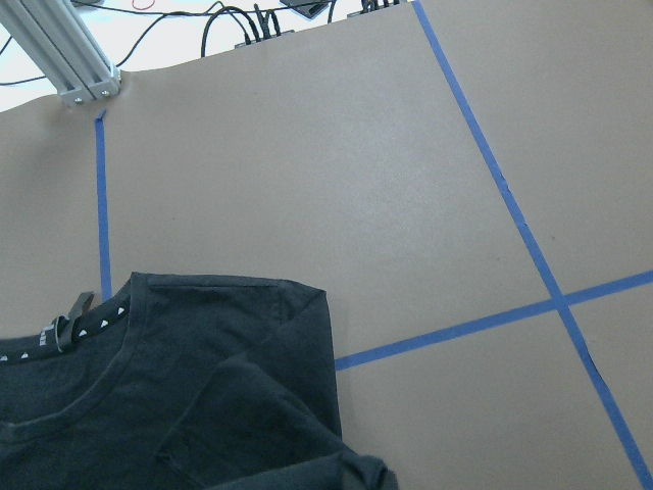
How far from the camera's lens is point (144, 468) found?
37.7 centimetres

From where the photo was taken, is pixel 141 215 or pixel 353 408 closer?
pixel 353 408

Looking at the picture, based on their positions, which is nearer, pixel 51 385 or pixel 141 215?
pixel 51 385

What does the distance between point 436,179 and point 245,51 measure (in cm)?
28.9

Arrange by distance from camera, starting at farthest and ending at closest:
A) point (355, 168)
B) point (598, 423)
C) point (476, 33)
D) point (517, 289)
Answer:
point (476, 33) → point (355, 168) → point (517, 289) → point (598, 423)

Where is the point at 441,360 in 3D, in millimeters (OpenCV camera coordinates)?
(95, 98, 394)

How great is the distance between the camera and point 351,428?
378 mm

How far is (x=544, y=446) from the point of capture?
35.8cm

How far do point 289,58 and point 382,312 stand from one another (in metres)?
0.330

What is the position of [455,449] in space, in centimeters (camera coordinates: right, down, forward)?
(9.9, 15.9, 36.4)

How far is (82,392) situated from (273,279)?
0.632 feet

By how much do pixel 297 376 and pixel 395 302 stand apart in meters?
0.107

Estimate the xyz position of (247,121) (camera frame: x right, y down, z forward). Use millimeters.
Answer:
(-90, -136, 528)

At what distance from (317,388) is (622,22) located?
1.713 ft

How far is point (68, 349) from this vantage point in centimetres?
43.0

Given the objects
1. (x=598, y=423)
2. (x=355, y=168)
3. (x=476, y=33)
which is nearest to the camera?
(x=598, y=423)

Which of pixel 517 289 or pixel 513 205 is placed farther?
pixel 513 205

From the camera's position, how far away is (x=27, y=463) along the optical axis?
387mm

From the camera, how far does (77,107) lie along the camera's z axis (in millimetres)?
560

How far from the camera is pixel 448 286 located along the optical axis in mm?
421

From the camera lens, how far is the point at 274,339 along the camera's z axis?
1.348ft

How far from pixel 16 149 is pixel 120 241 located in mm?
198

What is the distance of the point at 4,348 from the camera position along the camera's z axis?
43.6 cm
